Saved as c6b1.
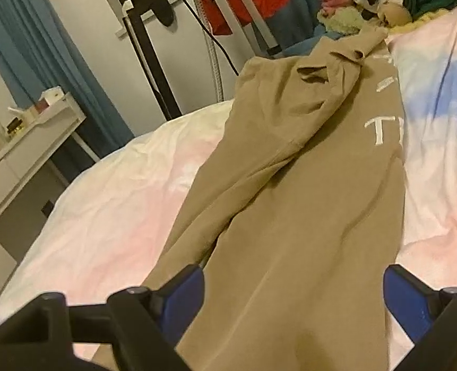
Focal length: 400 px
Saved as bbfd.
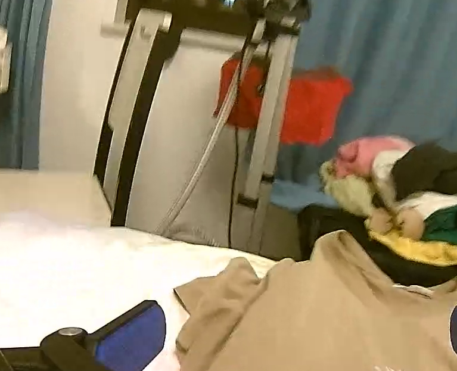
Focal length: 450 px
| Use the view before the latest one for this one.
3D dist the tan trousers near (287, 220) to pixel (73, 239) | 37.1 cm. |
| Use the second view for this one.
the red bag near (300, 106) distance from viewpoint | 118.4 cm. |
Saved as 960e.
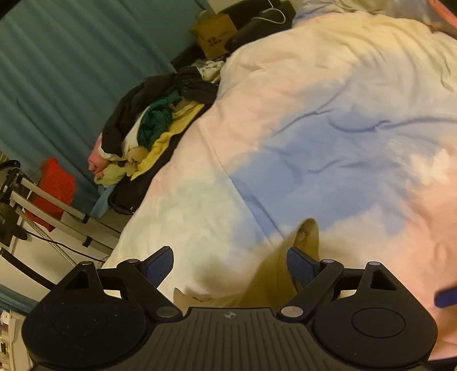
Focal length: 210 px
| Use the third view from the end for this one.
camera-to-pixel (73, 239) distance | 55.6 cm. |
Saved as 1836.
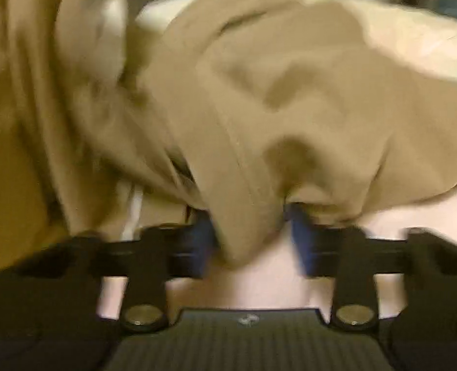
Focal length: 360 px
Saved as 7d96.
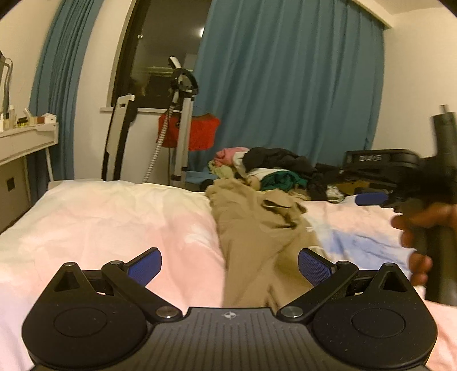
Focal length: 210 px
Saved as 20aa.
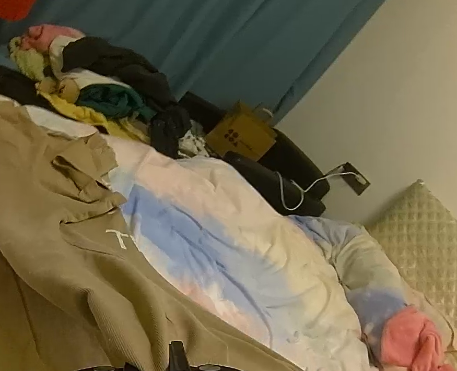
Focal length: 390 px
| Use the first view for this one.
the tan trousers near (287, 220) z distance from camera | 31.9 cm. |
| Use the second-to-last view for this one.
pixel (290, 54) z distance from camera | 138.7 cm. |
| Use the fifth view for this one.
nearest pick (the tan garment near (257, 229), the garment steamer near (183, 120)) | The tan garment. |
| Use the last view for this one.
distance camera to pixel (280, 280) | 87.7 cm. |
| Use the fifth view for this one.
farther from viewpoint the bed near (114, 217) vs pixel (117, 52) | Pixel (117, 52). |
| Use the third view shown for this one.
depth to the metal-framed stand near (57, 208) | 77.1 cm. |
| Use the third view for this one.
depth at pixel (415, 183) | 16.3 cm. |
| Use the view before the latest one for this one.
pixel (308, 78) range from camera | 148.2 cm. |
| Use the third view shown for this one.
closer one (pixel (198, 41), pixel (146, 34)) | Pixel (146, 34). |
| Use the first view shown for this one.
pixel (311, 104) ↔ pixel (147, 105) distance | 165.8 cm. |
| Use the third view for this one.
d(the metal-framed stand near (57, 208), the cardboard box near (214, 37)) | 134.9 cm. |
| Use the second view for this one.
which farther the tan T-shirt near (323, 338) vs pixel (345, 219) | Pixel (345, 219). |
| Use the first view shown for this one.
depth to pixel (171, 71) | 183.9 cm. |
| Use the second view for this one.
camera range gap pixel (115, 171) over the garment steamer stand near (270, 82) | 20.4 cm. |
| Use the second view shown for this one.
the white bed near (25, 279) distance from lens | 47.1 cm. |
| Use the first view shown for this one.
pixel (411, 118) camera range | 36.6 cm. |
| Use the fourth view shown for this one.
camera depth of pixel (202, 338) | 5.8 cm. |
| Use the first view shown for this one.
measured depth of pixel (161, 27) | 172.4 cm. |
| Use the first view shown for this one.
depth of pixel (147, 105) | 199.1 cm. |
